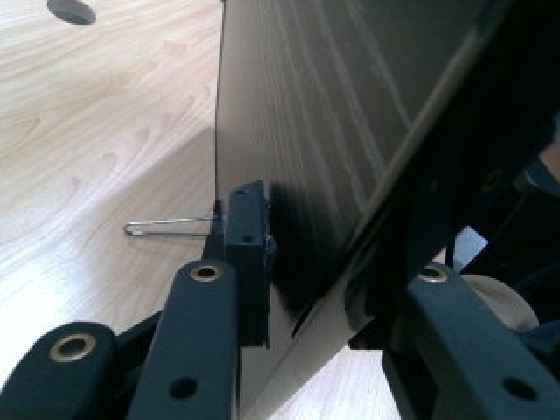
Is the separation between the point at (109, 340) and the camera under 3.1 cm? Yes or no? no
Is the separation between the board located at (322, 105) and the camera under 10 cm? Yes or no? yes
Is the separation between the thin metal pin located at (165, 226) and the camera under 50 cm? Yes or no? yes
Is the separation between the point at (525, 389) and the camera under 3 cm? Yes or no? no
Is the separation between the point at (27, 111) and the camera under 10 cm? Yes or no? no
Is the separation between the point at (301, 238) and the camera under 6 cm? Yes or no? no
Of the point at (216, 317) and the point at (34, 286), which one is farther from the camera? point at (34, 286)
